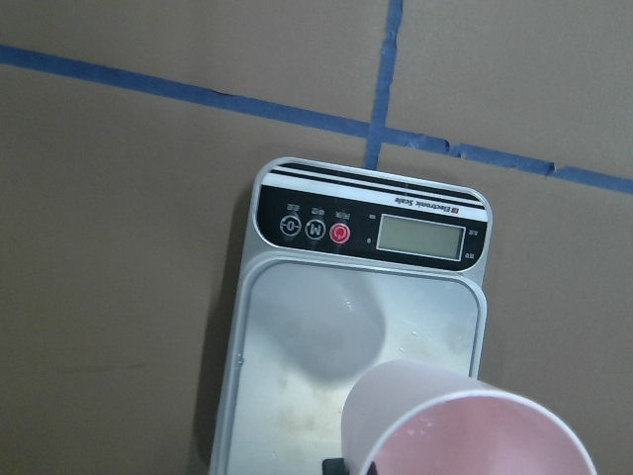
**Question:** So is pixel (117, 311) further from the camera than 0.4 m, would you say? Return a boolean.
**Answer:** False

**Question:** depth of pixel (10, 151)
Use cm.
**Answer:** 25.3 cm

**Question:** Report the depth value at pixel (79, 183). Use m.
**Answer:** 0.260 m

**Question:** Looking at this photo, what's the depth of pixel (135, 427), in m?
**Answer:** 0.274 m

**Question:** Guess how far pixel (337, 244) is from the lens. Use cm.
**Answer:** 27.0 cm

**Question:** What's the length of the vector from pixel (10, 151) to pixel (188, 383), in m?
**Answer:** 0.165 m

